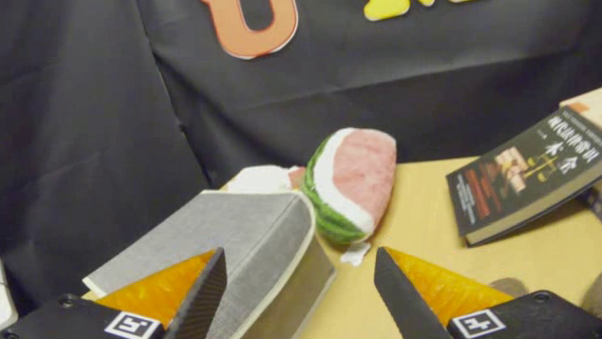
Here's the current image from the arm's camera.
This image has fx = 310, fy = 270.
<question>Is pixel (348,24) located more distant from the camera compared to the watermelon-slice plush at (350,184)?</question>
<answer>Yes</answer>
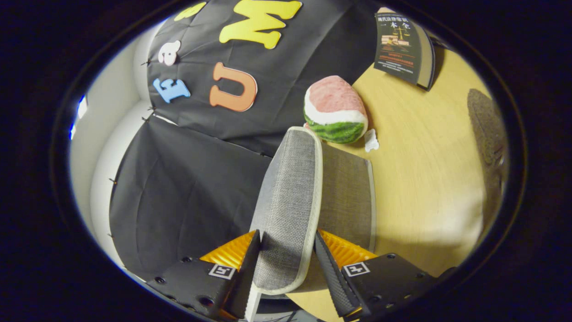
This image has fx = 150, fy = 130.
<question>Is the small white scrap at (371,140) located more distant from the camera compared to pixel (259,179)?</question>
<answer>No</answer>
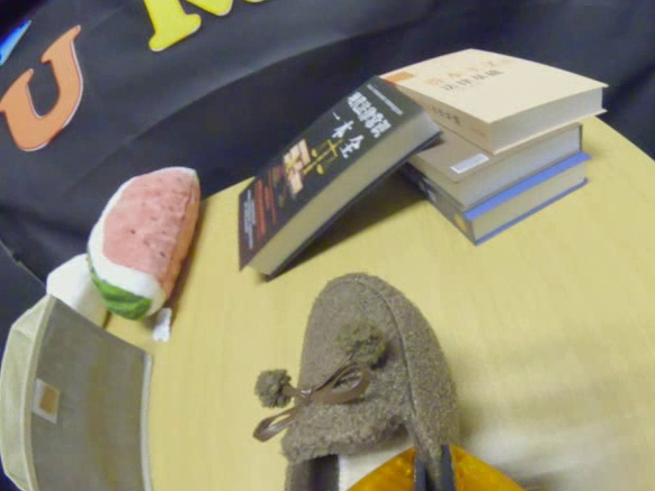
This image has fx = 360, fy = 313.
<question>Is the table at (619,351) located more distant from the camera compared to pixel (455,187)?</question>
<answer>No</answer>
